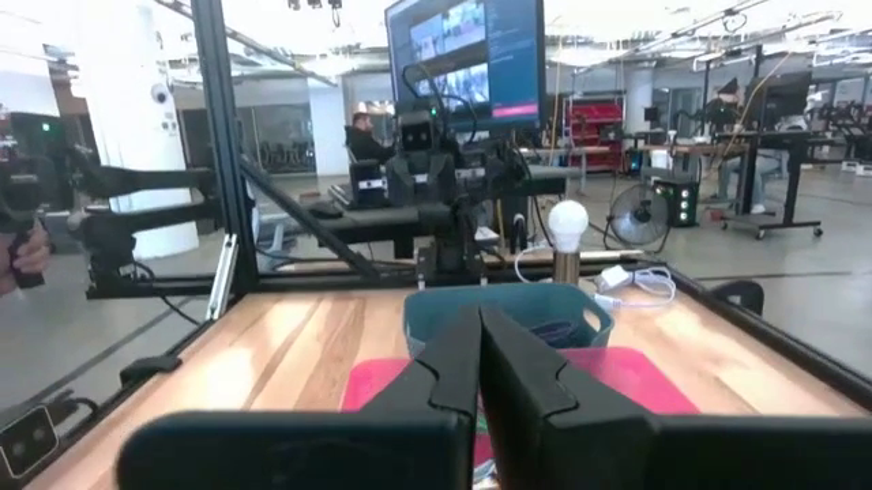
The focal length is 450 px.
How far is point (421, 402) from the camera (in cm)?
6.1
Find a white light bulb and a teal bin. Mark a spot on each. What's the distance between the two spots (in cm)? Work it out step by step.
White light bulb: at (567, 217), depth ≈ 63.9 cm
Teal bin: at (542, 305), depth ≈ 51.2 cm
Difference in the image plane ≈ 12.8 cm
Depth difference = 63.9 - 51.2 = 12.7 cm
Total distance = √(difference in the image plane² + depth difference²) = √(12.8² + 12.7²) = 18.0 cm
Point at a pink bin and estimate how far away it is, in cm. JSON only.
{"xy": [619, 366], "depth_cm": 38.4}
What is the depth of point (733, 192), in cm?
441.0
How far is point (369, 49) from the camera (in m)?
4.33
